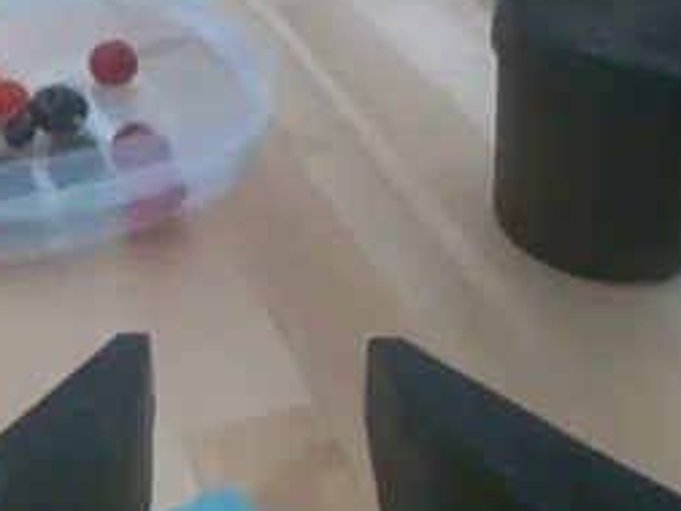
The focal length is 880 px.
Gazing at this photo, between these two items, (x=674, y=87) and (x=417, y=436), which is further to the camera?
(x=674, y=87)

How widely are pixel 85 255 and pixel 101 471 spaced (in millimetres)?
278

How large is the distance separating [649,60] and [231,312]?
16.6 cm

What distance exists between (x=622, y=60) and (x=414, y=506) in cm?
23.0

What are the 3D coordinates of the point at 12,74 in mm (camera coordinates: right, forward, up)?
(-162, 413, 90)

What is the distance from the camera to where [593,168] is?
1.060ft

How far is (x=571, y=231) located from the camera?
345 millimetres

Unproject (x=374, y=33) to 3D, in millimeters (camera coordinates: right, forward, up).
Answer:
(17, 502, 124)

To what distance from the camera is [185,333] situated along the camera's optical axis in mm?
308

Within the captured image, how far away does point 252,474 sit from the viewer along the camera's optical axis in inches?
10.45

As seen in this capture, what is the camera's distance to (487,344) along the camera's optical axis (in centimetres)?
32.1

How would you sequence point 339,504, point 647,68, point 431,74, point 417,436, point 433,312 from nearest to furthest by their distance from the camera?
point 417,436 < point 339,504 < point 647,68 < point 433,312 < point 431,74

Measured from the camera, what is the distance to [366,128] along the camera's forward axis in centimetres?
42.3

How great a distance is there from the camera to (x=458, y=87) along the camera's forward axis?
0.46 metres

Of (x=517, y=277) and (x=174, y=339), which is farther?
(x=517, y=277)

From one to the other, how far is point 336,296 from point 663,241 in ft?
0.39

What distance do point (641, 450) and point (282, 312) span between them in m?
0.12

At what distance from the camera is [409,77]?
466mm

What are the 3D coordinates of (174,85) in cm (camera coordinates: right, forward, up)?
(-8.2, 42.6, 8.4)

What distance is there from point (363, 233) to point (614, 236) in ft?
0.30

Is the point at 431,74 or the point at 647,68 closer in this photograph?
the point at 647,68

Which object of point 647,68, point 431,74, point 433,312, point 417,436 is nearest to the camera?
point 417,436

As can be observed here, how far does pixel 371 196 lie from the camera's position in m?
0.38
